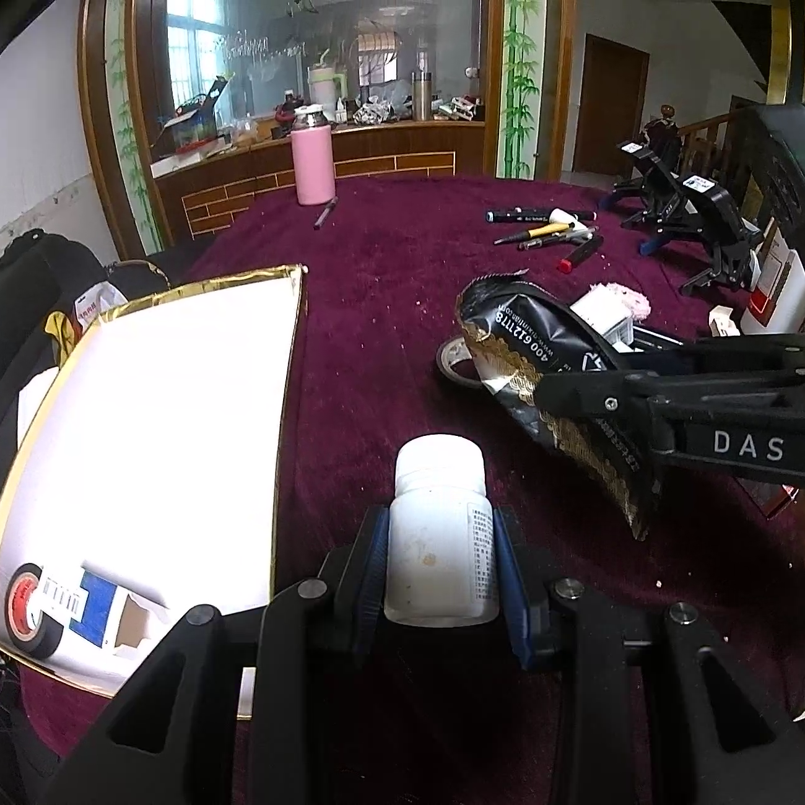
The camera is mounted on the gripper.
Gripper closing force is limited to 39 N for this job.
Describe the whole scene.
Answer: A gripper holds a white bottle above a cluttered table with a maroon cloth, with a shallow white box with gold edges on the left and a black and gold bag on the right. Pens, a pink flask and other black devices sit farther back. Behind the table is a wooden counter crowded with items in front of a large mirror or glass panel.
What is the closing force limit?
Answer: The closing force limit is 39 N.
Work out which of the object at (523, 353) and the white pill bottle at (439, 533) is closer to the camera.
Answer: the white pill bottle
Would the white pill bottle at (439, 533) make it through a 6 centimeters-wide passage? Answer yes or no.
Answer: yes
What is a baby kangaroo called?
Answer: A joey
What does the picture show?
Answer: A black gripper holds a white plastic bottle over a table covered with a dark maroon cloth.
